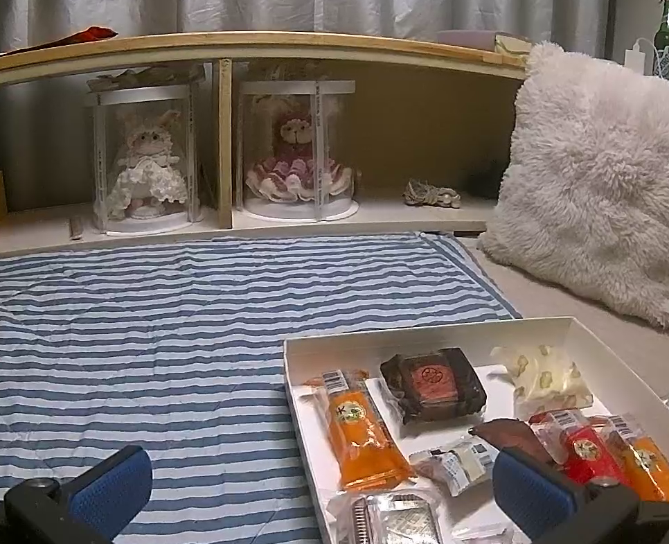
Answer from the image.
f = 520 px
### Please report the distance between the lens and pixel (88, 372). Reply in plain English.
The depth of pixel (88, 372) is 443 millimetres.

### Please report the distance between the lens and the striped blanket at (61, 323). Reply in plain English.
The depth of the striped blanket at (61, 323) is 507 millimetres.

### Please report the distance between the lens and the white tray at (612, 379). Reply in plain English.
The depth of the white tray at (612, 379) is 457 millimetres.

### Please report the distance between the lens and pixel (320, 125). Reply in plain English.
The depth of pixel (320, 125) is 745 millimetres.

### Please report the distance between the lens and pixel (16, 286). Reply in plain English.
The depth of pixel (16, 286) is 562 millimetres.

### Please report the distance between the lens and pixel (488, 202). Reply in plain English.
The depth of pixel (488, 202) is 973 millimetres.

